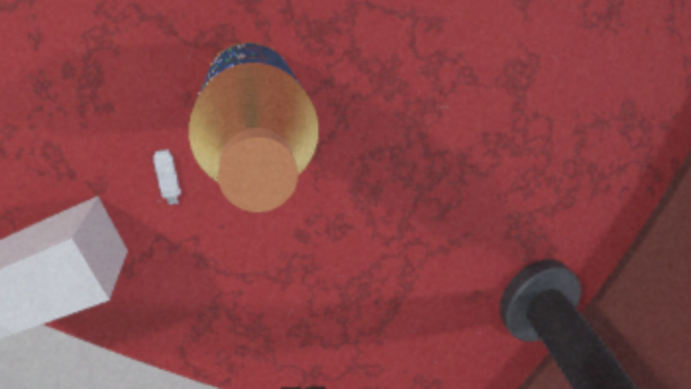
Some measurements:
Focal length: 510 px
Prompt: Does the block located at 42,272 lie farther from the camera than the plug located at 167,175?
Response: no

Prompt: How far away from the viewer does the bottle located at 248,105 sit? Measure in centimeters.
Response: Its depth is about 21.3 cm.

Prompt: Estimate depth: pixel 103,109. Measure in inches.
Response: The depth is 13.9 in.

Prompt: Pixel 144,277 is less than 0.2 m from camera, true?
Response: no

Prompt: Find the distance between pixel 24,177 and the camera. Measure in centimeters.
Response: Depth: 35.7 cm.

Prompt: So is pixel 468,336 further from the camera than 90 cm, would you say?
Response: no

